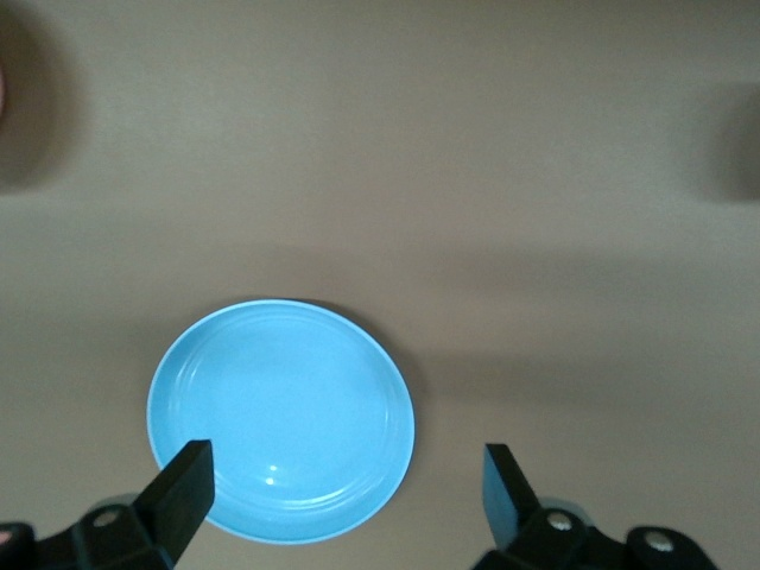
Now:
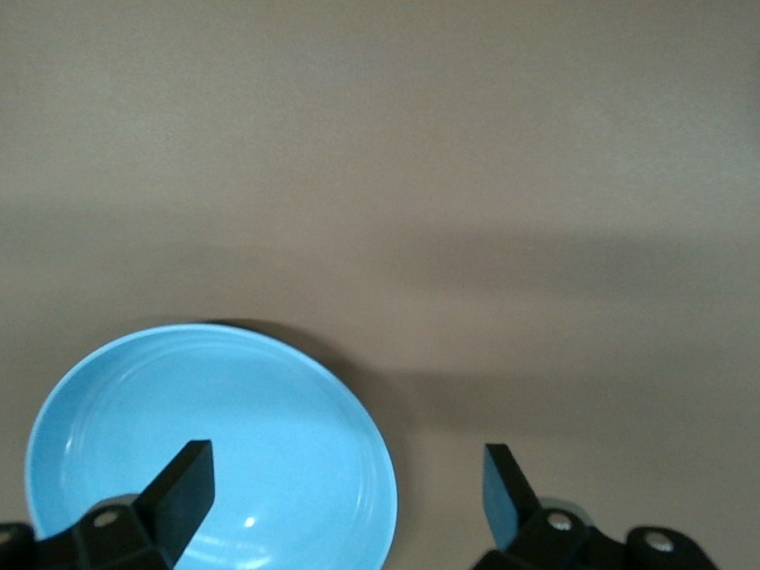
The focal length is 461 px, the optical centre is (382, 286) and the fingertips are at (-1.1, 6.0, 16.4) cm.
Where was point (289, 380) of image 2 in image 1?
[338, 351]
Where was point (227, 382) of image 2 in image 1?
[295, 347]
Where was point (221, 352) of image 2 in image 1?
[291, 323]
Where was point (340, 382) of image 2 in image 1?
[383, 349]
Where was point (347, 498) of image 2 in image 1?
[370, 446]
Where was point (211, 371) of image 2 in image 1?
[284, 337]
